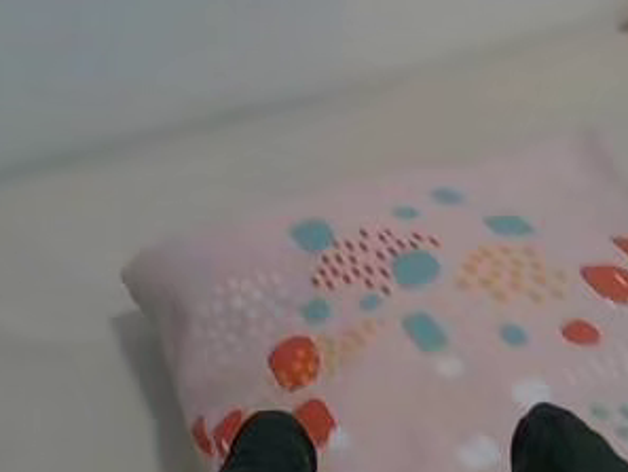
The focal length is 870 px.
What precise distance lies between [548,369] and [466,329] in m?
0.047

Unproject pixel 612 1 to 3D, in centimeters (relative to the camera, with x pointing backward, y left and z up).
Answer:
(-105.0, -36.3, 28.4)

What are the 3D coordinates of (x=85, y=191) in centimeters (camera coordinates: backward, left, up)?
(-85.2, 22.2, 4.2)

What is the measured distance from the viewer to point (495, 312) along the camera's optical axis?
1.436 feet

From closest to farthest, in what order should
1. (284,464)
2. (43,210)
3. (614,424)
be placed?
(284,464) < (614,424) < (43,210)

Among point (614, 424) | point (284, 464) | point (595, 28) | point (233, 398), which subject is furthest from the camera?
point (595, 28)

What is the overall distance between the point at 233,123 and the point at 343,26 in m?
0.157

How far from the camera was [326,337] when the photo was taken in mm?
447

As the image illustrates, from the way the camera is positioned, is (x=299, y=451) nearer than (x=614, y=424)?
Yes

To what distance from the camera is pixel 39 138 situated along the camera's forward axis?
35.06 inches

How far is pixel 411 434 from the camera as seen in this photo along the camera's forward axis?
1.257 ft

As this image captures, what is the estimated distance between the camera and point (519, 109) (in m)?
0.899

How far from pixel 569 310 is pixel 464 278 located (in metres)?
0.058

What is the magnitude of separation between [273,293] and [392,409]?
0.403 feet

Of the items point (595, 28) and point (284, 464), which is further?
point (595, 28)

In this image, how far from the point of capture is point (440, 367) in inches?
16.21

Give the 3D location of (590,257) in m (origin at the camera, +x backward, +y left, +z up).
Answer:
(-0.477, -0.156, -0.012)

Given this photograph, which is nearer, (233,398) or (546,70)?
(233,398)

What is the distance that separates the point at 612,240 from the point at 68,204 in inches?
21.09

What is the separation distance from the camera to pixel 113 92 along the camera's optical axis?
0.890 metres

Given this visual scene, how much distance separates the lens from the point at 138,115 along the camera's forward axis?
910 millimetres

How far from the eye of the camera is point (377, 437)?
38.8 cm

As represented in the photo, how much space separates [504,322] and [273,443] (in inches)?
13.77
